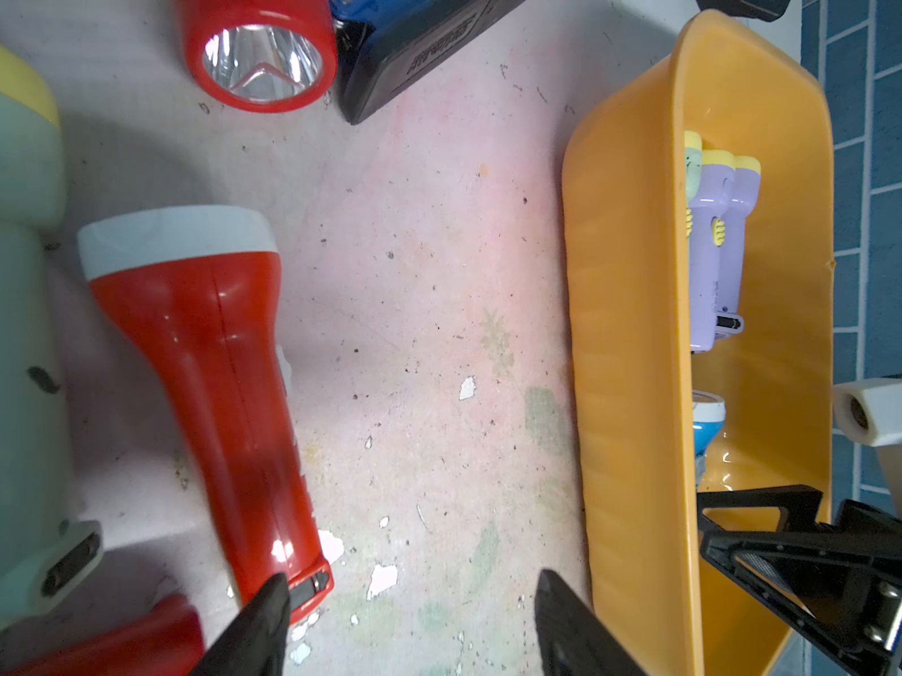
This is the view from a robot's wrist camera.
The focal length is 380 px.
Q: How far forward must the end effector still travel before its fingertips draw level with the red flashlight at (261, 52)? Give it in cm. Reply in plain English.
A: Around 7.5 centimetres to go.
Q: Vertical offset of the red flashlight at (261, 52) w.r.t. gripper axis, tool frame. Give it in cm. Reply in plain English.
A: That's 11.4 centimetres up, gripper frame.
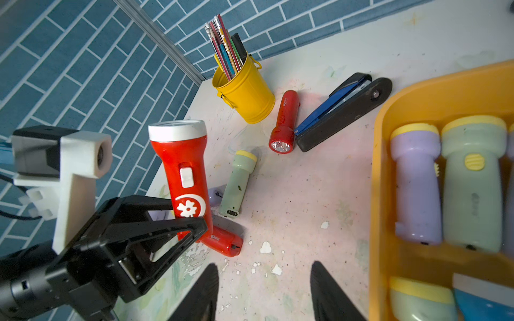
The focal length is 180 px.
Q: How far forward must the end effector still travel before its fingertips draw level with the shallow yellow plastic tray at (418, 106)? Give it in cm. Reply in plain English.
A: Around 15.9 centimetres to go.
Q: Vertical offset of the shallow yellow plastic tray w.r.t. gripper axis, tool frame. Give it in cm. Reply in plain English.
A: That's 5.2 centimetres up, gripper frame.
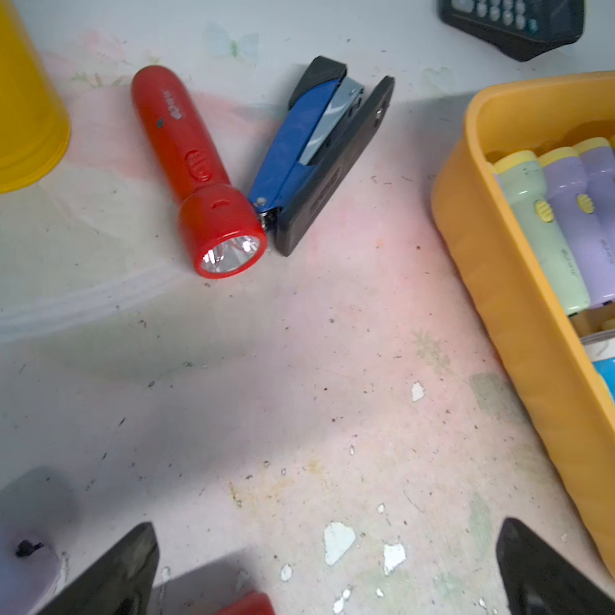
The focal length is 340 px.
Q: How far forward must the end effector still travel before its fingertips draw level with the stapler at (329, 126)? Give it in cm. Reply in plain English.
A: Around 21.4 centimetres to go.
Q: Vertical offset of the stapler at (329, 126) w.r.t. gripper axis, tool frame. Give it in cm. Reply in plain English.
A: That's 9.7 centimetres up, gripper frame.
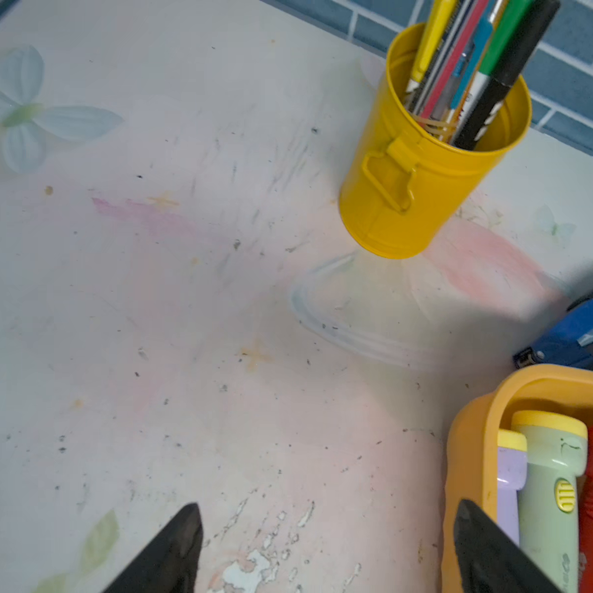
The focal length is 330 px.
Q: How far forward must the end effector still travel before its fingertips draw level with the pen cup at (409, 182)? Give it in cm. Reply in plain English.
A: Around 15.6 centimetres to go.
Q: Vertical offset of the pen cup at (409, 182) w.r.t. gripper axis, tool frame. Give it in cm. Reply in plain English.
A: That's 6.5 centimetres up, gripper frame.
